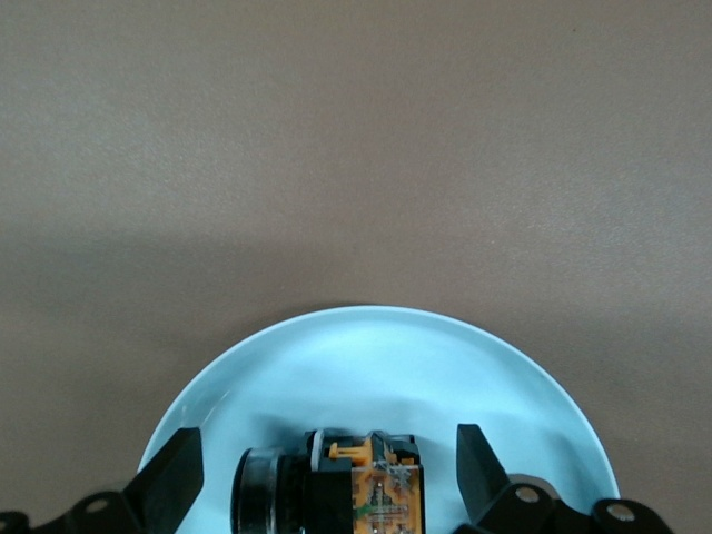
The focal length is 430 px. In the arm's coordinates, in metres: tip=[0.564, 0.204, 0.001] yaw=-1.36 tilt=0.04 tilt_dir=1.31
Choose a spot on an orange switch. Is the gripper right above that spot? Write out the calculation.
Orange switch: pixel (353, 490)
Where the gripper would land: (332, 434)
Error right in the picture: about 0.009 m
Error up in the picture: about -0.012 m
Picture right, in the arm's axes = (cos(yaw), sin(yaw)) = (cos(-1.36), sin(-1.36)) = (0.209, -0.978)
Picture up, in the arm's axes = (-sin(yaw), cos(yaw)) = (0.978, 0.209)
Move = error right * picture right + error up * picture up = 0.009 * (0.209, -0.978) + (-0.012) * (0.978, 0.209) = (-0.010, -0.011) m
Goal = tip + move = (0.564, 0.204) + (-0.010, -0.011) = (0.554, 0.193) m
Distance to move = sqrt((-0.010)^2 + (-0.011)^2) = 0.015 m
Lined up (within 0.02 m)? 0.015 < 0.02, so yes
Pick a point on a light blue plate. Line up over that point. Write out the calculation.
Light blue plate: pixel (388, 356)
Where the gripper would land: (332, 434)
Error right in the picture: about 0.021 m
Error up in the picture: about 0.028 m
Picture right, in the arm's axes = (cos(yaw), sin(yaw)) = (cos(-1.36), sin(-1.36)) = (0.209, -0.978)
Picture up, in the arm's axes = (-sin(yaw), cos(yaw)) = (0.978, 0.209)
Move = error right * picture right + error up * picture up = 0.021 * (0.209, -0.978) + 0.028 * (0.978, 0.209) = (0.032, -0.015) m
Goal = tip + move = (0.564, 0.204) + (0.032, -0.015) = (0.596, 0.189) m
Distance to move = sqrt(0.032^2 + (-0.015)^2) = 0.035 m
Lined up before the move (within 0.02 m)? 0.035 >= 0.02, so no
